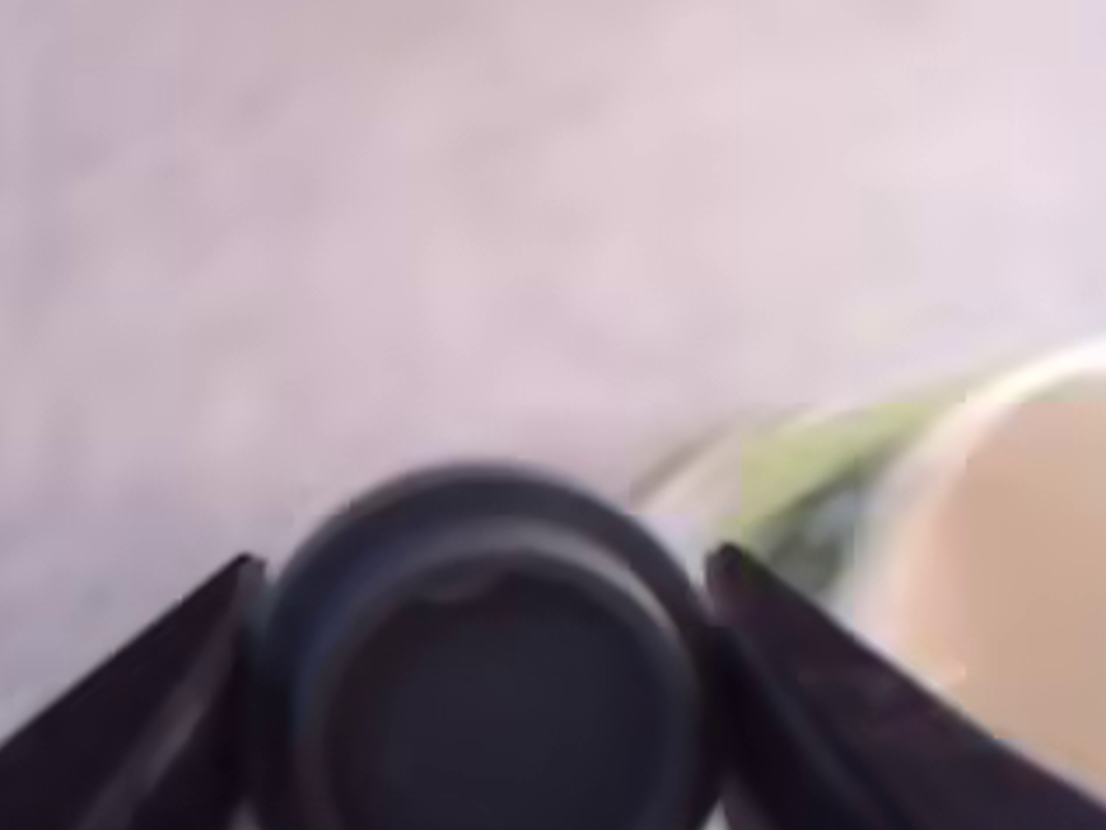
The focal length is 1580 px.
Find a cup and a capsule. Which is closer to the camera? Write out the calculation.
Cup: pixel (1076, 586), depth ~ 24.4 cm
Capsule: pixel (488, 716), depth ~ 11.0 cm
Compare the depths: 11.0 < 24.4
Closer to the camera: capsule
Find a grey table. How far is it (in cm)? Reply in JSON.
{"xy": [162, 166], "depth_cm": 20.8}
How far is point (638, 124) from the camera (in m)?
0.23
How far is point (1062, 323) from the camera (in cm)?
26.2
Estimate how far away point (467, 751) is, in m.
0.11
